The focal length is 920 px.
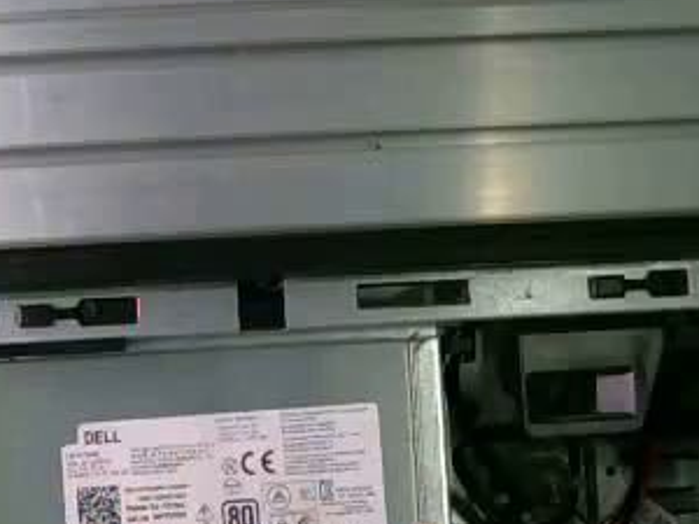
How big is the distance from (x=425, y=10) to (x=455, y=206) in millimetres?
84

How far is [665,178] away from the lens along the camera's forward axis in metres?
0.42

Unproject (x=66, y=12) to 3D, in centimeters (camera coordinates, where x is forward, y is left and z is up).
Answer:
(38.7, 11.8, 10.4)

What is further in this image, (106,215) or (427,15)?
(427,15)

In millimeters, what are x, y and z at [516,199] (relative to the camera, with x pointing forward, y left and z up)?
(409, -68, 25)

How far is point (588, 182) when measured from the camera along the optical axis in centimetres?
41.6

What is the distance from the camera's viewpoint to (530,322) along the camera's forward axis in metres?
0.23

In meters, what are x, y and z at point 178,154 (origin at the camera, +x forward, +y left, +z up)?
(0.386, 0.071, 0.044)

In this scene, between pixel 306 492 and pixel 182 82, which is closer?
pixel 306 492

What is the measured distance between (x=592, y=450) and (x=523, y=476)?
29mm

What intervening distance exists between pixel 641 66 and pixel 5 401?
1.053ft

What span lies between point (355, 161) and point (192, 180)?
0.07 metres

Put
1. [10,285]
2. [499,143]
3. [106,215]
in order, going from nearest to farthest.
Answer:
[10,285] → [106,215] → [499,143]

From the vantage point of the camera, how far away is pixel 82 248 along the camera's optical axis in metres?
0.21

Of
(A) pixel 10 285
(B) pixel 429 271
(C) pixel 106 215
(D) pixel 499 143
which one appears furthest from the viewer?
(D) pixel 499 143

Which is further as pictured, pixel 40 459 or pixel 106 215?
pixel 106 215

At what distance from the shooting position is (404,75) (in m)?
0.41

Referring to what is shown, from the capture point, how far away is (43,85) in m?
0.38

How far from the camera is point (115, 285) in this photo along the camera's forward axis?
0.683ft

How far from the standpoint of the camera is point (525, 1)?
42.4 centimetres

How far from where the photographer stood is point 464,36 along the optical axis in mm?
417

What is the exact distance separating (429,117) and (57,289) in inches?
9.23

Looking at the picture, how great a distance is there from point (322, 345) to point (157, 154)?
0.617ft
